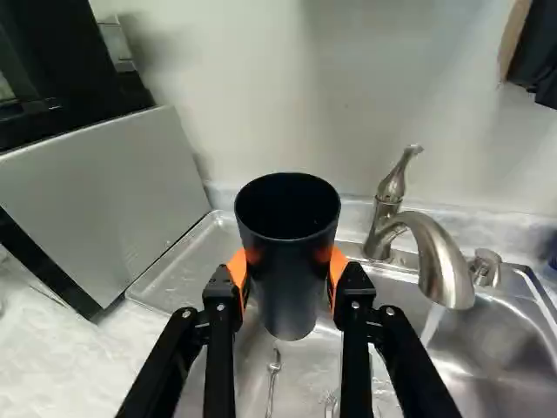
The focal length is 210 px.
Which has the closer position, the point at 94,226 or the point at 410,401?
the point at 410,401

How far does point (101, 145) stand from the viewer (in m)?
0.349

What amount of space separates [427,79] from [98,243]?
0.647 m

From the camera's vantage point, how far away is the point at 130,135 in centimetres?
39.1

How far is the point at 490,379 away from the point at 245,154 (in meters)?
0.734

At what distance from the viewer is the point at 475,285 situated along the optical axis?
0.409 metres

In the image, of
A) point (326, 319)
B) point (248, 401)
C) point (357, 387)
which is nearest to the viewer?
point (357, 387)

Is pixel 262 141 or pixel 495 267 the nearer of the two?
pixel 495 267

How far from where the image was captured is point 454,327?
43.5 cm

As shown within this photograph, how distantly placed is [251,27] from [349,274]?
49.2 centimetres

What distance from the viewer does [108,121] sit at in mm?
358

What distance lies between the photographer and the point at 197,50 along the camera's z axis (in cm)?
45.1

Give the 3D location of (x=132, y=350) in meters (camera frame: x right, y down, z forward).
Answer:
(-0.266, 0.229, 0.356)

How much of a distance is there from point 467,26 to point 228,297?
49.5cm

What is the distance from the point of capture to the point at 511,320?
14.32 inches

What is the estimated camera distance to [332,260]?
0.159m

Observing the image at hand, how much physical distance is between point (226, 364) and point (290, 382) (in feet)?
1.633

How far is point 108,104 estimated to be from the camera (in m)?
0.373

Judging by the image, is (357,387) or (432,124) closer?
(357,387)

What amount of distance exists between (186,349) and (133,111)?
0.491 meters

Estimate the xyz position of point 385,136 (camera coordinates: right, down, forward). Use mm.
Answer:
(205, -169, 430)

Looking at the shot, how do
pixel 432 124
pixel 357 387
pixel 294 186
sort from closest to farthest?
pixel 357 387 → pixel 294 186 → pixel 432 124

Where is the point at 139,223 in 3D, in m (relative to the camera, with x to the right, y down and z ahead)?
(-0.309, 0.011, 0.437)
